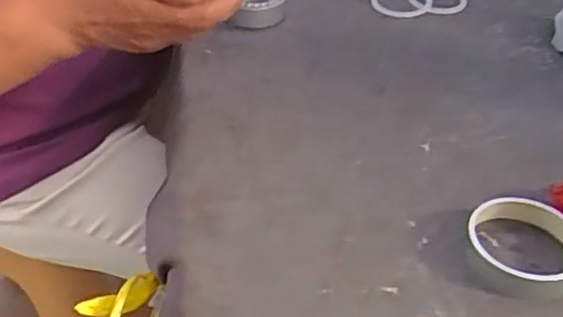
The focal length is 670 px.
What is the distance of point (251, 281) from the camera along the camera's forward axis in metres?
0.385

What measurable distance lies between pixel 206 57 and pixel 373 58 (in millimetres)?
138

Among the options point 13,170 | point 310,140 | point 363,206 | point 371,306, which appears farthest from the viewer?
point 13,170

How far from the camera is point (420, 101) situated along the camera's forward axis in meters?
0.516

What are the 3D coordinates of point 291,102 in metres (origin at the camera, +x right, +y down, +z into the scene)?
(0.007, -0.043, 0.522)

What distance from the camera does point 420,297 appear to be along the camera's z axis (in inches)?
14.72

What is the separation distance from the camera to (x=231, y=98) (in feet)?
1.718

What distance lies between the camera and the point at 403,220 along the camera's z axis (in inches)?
16.56

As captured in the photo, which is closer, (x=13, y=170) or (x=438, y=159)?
(x=438, y=159)

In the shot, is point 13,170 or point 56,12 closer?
point 56,12

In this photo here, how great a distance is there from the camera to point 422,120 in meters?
0.497

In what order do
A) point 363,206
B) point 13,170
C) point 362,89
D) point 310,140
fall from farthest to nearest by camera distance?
point 13,170 > point 362,89 > point 310,140 > point 363,206

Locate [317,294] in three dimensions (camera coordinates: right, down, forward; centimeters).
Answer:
(2.0, 7.6, 37.8)

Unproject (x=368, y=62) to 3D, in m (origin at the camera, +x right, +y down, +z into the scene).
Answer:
(0.072, -0.079, 0.564)

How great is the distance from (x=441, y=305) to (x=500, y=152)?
0.479 ft

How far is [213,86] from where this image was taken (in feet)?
1.738

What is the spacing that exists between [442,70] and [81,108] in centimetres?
32.5

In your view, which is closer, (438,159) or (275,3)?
(438,159)

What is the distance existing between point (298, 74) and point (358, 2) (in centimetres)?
12.1

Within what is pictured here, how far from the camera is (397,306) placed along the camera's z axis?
371 millimetres

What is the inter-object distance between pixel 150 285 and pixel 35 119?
0.866 feet

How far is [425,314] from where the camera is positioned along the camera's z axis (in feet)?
1.199

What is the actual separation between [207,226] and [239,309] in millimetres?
64
